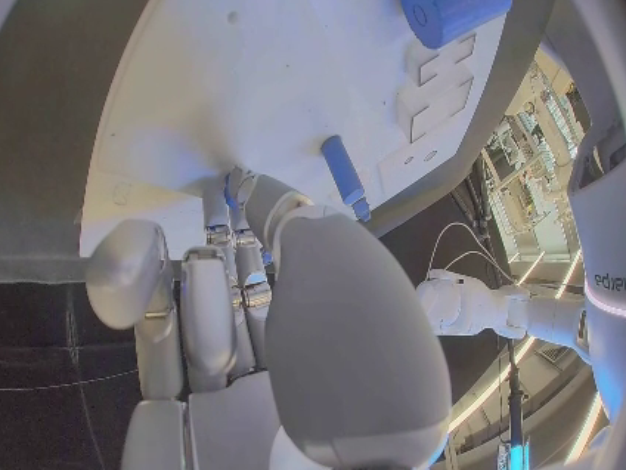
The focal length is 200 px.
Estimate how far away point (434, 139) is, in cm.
20.1
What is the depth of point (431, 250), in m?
0.634
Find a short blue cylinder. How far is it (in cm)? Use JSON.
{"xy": [334, 151], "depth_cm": 13.6}
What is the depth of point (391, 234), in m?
0.701
